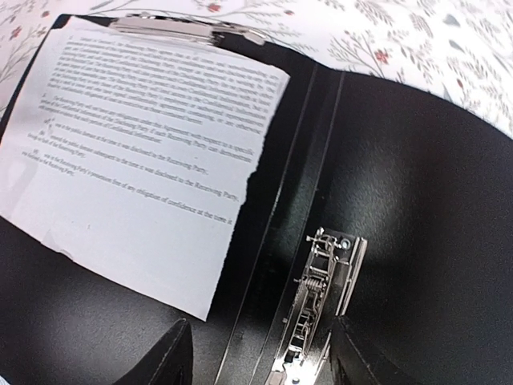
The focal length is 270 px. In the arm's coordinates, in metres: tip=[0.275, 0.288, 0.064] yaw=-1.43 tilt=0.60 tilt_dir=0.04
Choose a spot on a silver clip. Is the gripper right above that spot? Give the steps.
Silver clip: pixel (335, 257)
Where the gripper would land: (254, 299)
Error right in the picture ≈ 0.046 m
Error up in the picture ≈ 0.022 m
Picture right, in the arm's axes = (cos(yaw), sin(yaw)) = (cos(-1.43), sin(-1.43)) = (0.140, -0.990)
Picture up, in the arm's axes = (-sin(yaw), cos(yaw)) = (0.990, 0.140)
Move = error right × picture right + error up × picture up = 0.046 × (0.140, -0.990) + 0.022 × (0.990, 0.140) = (0.028, -0.042) m
Target = tip + move = (0.275, 0.288) + (0.028, -0.042) = (0.303, 0.246) m
Length of the move = √(0.028² + (-0.042)²) = 0.050 m
Lined up (within 0.02 m)? 0.050 ≥ 0.02, so no
